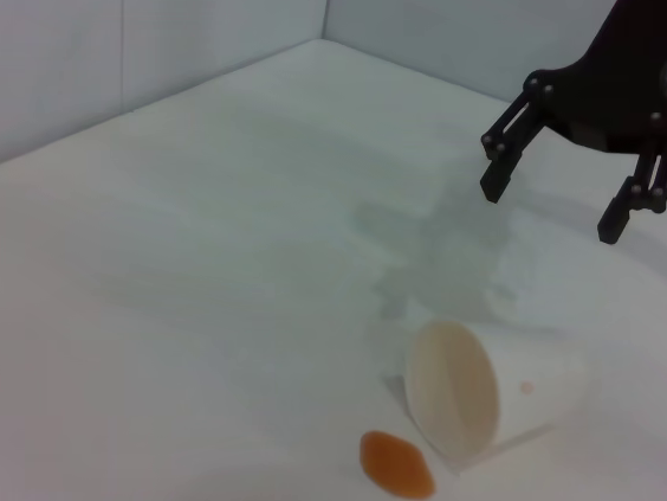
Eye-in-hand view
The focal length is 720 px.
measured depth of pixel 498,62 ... 85 cm
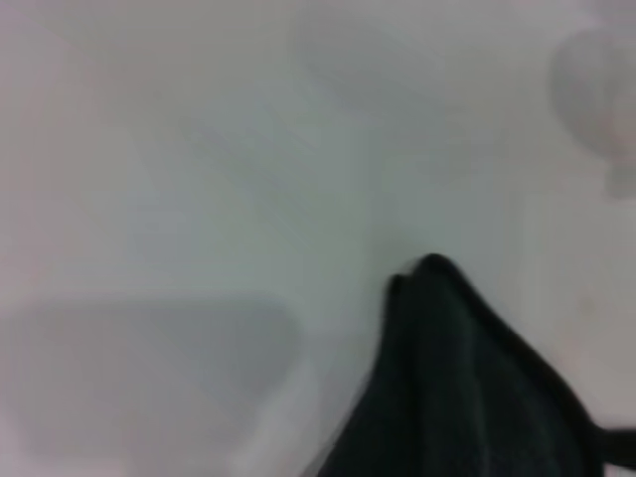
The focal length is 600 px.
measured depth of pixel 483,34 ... 27 cm
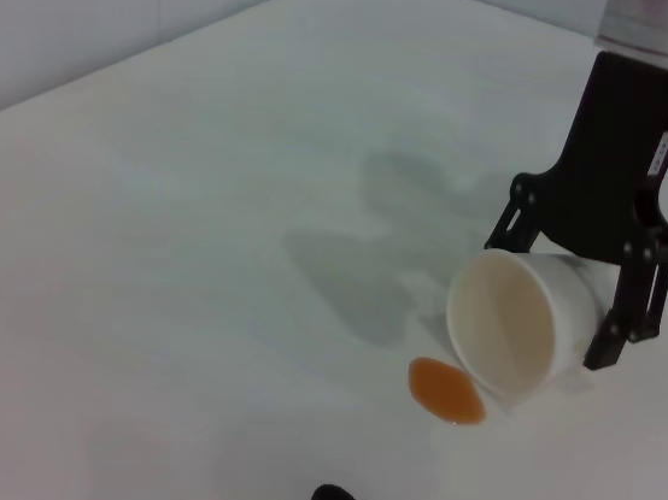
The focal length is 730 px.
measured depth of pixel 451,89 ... 68 cm
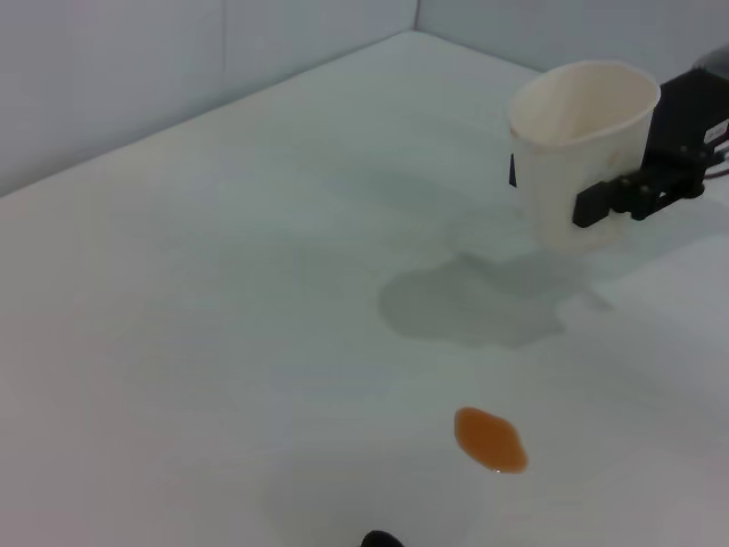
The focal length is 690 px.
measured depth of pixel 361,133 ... 65 cm
